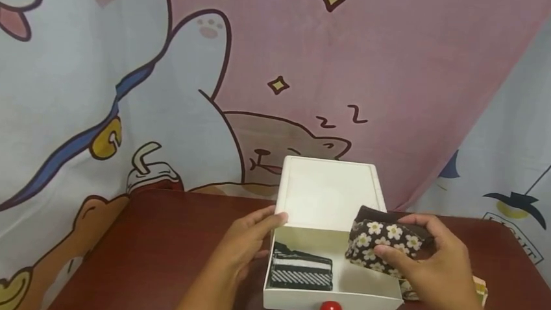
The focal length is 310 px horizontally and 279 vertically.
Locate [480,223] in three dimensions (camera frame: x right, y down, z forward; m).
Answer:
(0.570, 0.208, 0.771)

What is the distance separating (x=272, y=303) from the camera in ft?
1.283

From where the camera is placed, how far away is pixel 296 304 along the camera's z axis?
389mm

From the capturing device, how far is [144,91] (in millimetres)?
660

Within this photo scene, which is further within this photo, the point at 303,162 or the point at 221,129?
the point at 221,129

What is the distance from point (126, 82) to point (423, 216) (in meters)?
0.588

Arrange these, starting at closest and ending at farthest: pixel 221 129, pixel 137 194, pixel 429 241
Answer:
1. pixel 429 241
2. pixel 221 129
3. pixel 137 194

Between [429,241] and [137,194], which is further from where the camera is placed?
[137,194]

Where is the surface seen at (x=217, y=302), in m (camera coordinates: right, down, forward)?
(-0.074, 0.209, 0.383)

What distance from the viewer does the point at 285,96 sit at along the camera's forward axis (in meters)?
0.619

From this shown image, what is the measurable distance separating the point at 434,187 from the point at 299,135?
15.10 inches

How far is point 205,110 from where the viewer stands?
0.667 meters

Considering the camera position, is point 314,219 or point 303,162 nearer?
point 314,219

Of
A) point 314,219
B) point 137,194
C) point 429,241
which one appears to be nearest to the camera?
point 429,241

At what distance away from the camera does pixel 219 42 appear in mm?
567

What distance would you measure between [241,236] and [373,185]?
0.267 meters

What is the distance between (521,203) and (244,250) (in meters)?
0.738

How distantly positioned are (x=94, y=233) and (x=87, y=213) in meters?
0.076

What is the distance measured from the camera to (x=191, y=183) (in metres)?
0.818

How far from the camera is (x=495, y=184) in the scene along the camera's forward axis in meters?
0.700

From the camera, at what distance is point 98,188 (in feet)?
2.005

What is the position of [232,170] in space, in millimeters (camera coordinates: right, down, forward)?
(-101, 42, 761)

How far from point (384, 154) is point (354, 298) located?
389 millimetres
